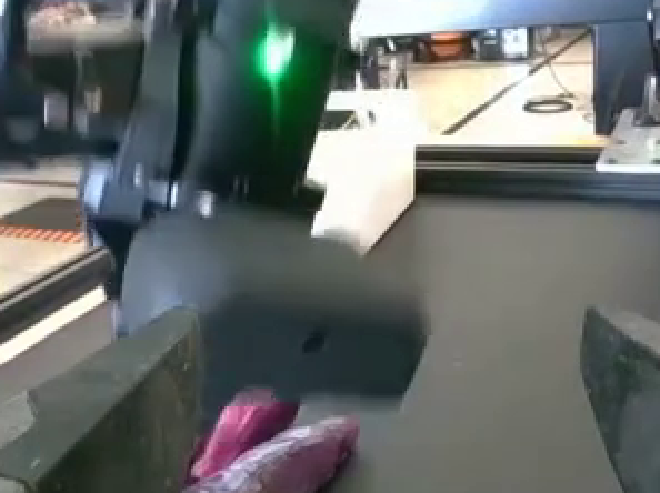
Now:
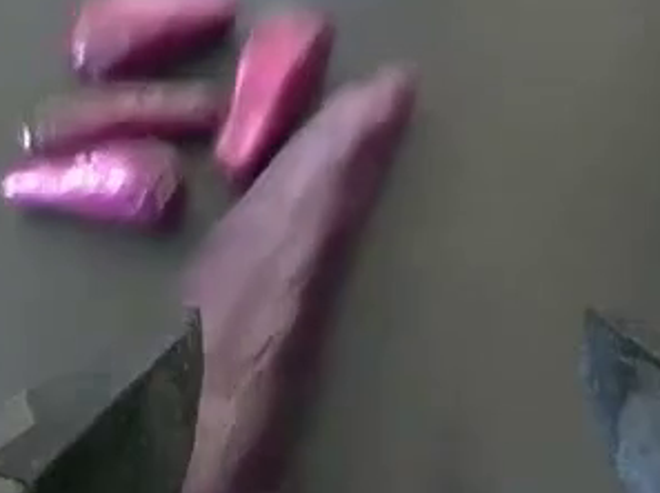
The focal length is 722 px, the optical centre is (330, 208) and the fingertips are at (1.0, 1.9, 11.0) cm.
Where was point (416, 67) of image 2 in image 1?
[356, 423]
